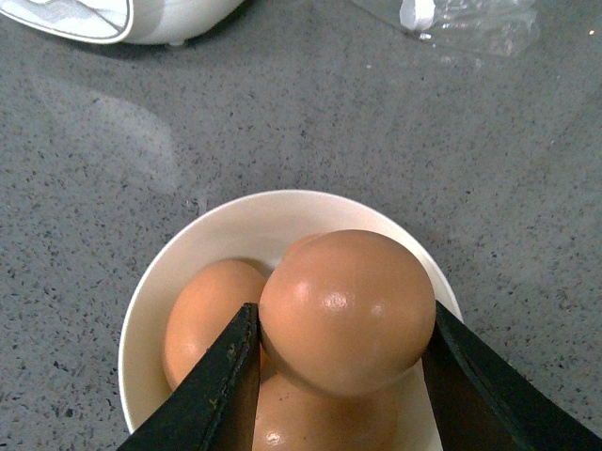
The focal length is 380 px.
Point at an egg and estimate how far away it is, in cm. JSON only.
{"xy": [348, 303], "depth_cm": 8.1}
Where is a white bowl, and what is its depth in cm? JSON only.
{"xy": [254, 227], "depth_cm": 16.0}
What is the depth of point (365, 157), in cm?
23.5
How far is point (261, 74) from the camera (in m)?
0.276
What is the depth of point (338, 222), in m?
0.158
